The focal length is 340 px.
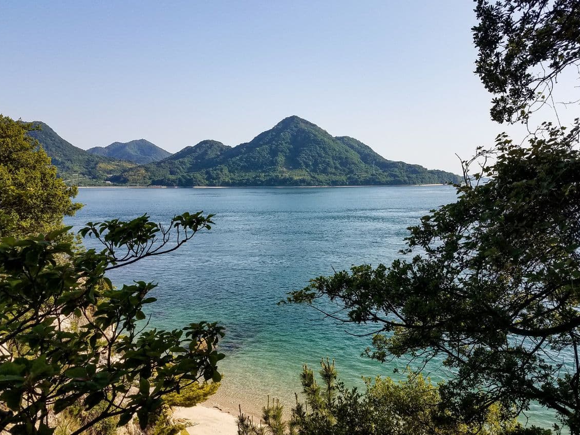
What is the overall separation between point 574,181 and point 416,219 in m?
67.3

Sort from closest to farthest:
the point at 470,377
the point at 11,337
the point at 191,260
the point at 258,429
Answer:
the point at 11,337, the point at 470,377, the point at 258,429, the point at 191,260

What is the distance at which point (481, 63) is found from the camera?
6363 millimetres

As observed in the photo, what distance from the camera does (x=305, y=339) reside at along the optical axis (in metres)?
22.1

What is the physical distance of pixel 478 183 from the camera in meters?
6.52

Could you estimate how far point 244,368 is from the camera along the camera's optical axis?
1913 cm

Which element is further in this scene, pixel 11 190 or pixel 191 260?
pixel 191 260

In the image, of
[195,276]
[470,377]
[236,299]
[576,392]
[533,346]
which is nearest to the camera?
[576,392]

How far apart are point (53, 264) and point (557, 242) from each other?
540cm

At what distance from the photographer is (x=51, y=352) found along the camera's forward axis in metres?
2.58

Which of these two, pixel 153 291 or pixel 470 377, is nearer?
pixel 470 377

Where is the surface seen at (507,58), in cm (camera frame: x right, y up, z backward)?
(394, 288, -609)

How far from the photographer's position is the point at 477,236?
5528 millimetres

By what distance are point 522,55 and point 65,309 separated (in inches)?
303

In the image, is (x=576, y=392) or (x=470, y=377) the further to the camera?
(x=470, y=377)

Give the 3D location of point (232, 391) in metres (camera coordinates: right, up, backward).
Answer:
(-2.99, -9.10, -17.54)

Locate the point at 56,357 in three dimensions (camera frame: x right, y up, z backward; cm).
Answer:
(-177, -106, -255)

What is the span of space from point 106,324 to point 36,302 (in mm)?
580

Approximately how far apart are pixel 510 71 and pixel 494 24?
0.90m

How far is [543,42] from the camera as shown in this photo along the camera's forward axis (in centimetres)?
545

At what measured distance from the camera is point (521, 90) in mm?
6150

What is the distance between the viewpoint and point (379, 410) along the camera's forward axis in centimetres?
845

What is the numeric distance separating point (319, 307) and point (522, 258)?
21594 mm
